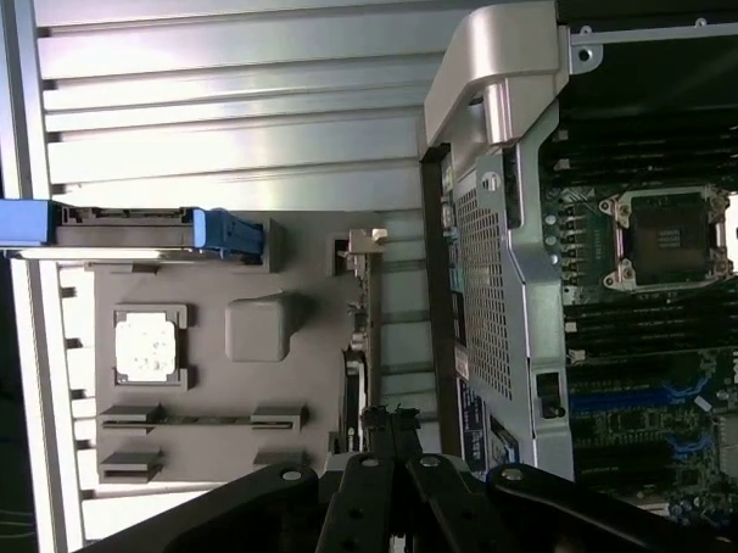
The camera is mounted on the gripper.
From the lens, point x=426, y=79 is about 36.9 cm away.
Relative to the camera, point x=167, y=384 sits at a depth of 35.0 cm.
From where the picture was taken, point x=597, y=467 is about 35.8 cm away.
In camera coordinates, point x=476, y=29 has a depth of 20.6 cm.
Measured point to point, point x=613, y=285 and point x=643, y=384 are 7.8 cm apart.
The distance of point x=476, y=29 from point x=167, y=384 is about 30.5 cm.
